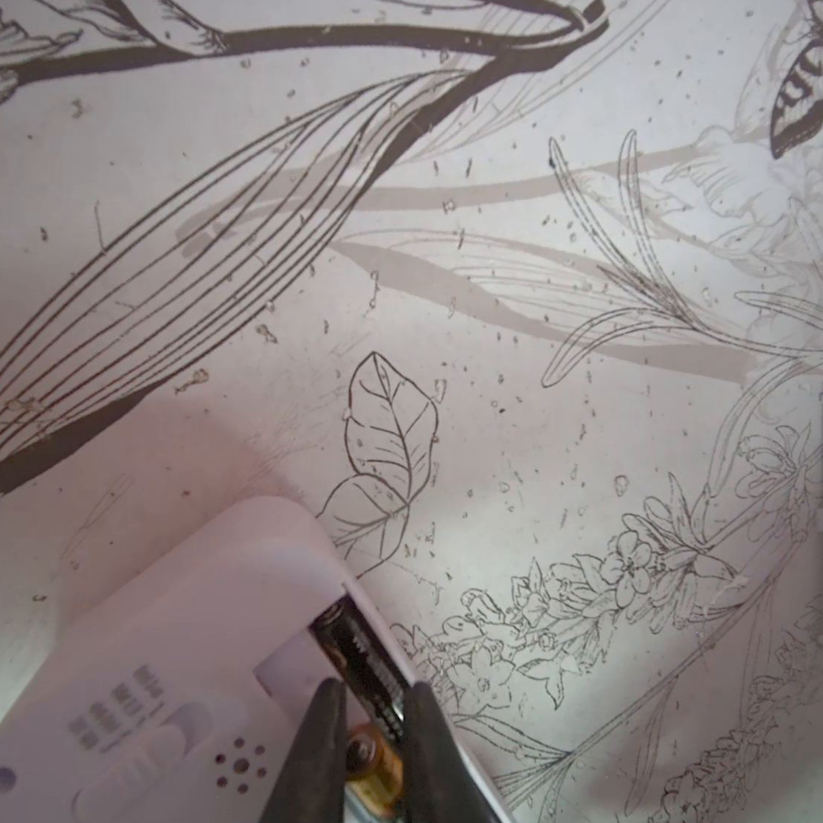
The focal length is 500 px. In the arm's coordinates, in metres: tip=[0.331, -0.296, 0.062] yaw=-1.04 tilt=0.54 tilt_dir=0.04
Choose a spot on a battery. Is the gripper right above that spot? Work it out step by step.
Battery: pixel (371, 758)
Spot straight below the gripper: (379, 710)
Gap right in the picture ≈ -0.002 m
Gap up in the picture ≈ -0.009 m
Picture right, in the arm's axes = (cos(yaw), sin(yaw)) = (cos(-1.04), sin(-1.04)) = (0.506, -0.862)
Picture up, in the arm's axes = (-sin(yaw), cos(yaw)) = (0.862, 0.506)
Move = gap right × picture right + gap up × picture up = -0.002 × (0.506, -0.862) + (-0.009) × (0.862, 0.506) = (-0.009, -0.003) m
New position = tip + move = (0.331, -0.296) + (-0.009, -0.003) = (0.322, -0.299) m
Length of the move = √((-0.009)² + (-0.003)²) = 0.009 m
Lined up (within 0.02 m)? 0.009 < 0.02, so yes
